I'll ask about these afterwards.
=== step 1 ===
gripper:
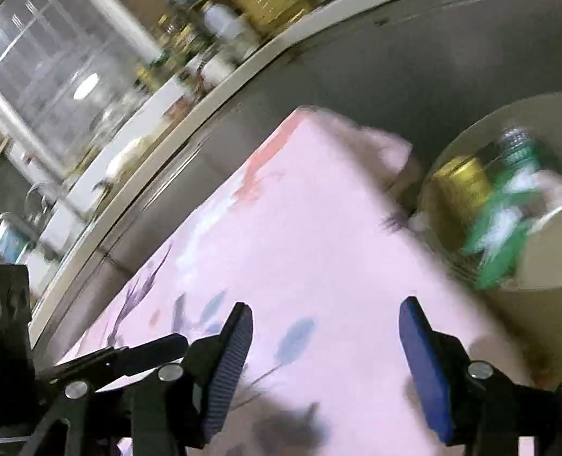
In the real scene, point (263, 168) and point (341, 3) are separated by 361 mm, point to point.
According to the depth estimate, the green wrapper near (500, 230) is 155 mm from the camera.
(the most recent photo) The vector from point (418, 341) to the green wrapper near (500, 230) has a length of 108 mm.
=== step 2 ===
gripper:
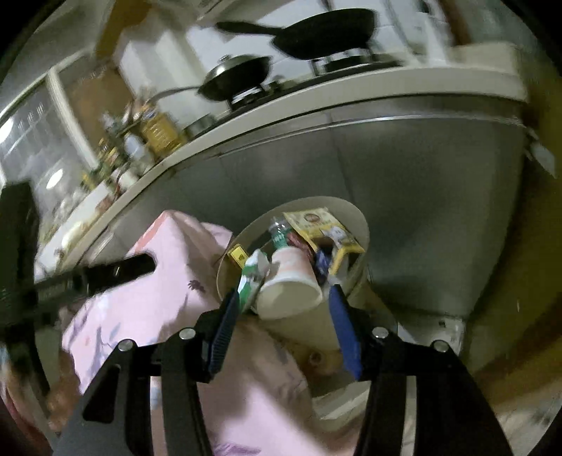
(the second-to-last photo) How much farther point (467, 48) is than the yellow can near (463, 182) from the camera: 168 mm.
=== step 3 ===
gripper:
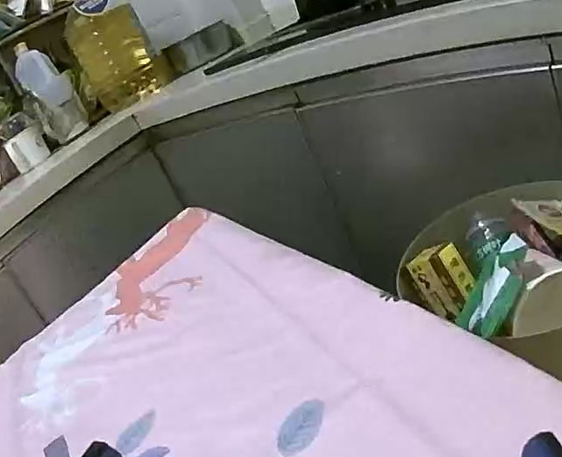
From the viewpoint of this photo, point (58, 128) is 1126 mm away.
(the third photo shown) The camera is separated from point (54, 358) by 515 mm.
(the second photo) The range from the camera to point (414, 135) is 274 mm.
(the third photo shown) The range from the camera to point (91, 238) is 937 mm.
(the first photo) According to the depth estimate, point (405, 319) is 105 mm from the camera.
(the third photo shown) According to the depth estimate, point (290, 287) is 421 mm from the camera.
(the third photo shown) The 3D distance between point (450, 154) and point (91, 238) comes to 632 mm.
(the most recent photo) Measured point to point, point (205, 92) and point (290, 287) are 526 mm apart.
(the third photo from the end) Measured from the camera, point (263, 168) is 483 mm away.
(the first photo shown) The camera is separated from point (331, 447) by 156 mm.
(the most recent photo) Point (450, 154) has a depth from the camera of 649 mm.
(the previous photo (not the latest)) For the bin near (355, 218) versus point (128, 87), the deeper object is point (128, 87).
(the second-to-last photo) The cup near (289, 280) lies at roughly 202 mm from the camera.
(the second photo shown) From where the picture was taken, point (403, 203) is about 374 mm away.
